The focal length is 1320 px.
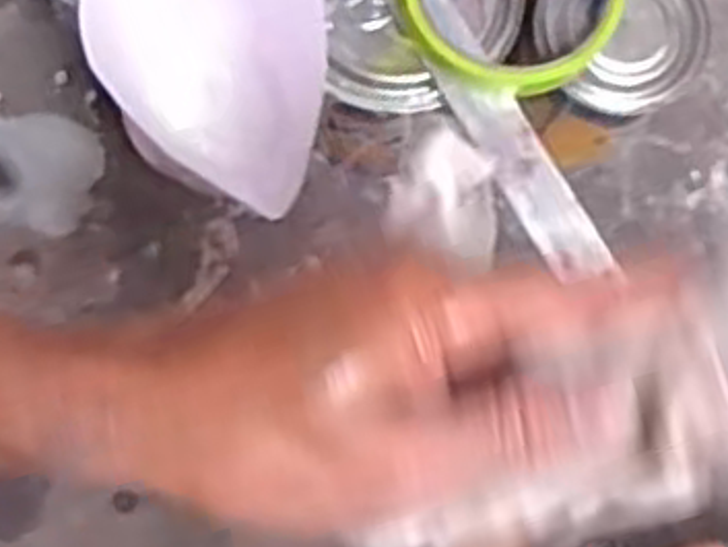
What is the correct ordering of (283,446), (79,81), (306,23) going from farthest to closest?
(79,81) → (306,23) → (283,446)

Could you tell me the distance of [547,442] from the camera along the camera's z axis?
1.079 ft

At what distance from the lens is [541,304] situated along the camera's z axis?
32.4cm

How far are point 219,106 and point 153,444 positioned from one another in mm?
299

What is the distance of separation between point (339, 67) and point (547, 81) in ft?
0.287

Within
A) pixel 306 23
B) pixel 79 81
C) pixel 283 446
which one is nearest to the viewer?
pixel 283 446

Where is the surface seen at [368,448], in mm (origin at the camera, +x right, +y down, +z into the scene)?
(1, 41, 311)

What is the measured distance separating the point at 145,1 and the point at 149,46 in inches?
0.84

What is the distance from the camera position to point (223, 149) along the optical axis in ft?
1.952

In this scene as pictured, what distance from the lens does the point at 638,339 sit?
1.066 feet

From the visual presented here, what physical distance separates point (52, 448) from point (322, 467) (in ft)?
0.217

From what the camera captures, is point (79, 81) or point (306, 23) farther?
point (79, 81)

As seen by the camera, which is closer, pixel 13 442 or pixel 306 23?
pixel 13 442

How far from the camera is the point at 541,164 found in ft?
1.800

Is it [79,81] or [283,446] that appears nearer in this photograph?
[283,446]

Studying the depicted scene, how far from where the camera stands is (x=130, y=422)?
317 mm

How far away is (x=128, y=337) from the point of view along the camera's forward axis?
13.18 inches

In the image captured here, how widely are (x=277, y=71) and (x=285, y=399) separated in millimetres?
285

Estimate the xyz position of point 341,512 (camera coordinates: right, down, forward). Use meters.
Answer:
(-0.006, 0.058, 0.327)

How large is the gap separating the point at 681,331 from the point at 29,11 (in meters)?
0.489

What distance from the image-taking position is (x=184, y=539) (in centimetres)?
65.8

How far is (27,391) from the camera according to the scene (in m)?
0.321

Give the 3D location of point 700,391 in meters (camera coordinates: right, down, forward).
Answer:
(0.081, 0.028, 0.327)
